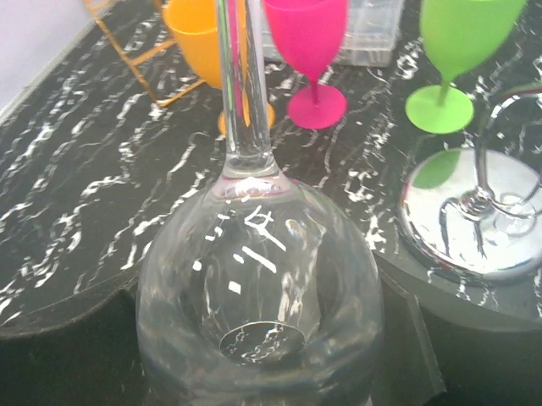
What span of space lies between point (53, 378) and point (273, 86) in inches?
19.23

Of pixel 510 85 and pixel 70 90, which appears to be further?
pixel 70 90

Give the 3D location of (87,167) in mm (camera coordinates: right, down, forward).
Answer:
(-255, -49, 506)

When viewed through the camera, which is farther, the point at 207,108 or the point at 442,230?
the point at 207,108

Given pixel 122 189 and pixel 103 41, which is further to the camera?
pixel 103 41

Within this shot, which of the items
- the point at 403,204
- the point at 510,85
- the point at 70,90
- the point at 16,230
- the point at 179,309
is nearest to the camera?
the point at 179,309

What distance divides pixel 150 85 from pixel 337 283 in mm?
541

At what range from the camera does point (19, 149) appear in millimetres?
552

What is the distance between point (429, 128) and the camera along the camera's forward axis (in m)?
0.428

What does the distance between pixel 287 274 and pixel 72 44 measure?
0.736m

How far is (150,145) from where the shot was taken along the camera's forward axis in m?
0.503

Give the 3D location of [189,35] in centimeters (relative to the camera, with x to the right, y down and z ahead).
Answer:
(-7.4, -15.2, 33.2)

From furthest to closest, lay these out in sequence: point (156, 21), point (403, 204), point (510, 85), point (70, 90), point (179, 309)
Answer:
point (156, 21), point (70, 90), point (510, 85), point (403, 204), point (179, 309)

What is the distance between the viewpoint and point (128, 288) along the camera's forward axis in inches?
4.06

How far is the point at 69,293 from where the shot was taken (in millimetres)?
415

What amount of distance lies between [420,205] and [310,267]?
0.294 m

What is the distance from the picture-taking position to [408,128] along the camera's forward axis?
1.431ft

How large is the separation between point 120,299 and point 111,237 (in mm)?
378

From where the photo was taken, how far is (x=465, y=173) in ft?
1.207

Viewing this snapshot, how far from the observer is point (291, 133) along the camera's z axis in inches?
18.35

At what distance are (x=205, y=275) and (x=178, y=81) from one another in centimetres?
50.8

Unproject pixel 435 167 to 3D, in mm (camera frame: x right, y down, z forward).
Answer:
(171, -36, 382)

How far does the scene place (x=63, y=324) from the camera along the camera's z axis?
0.072 m
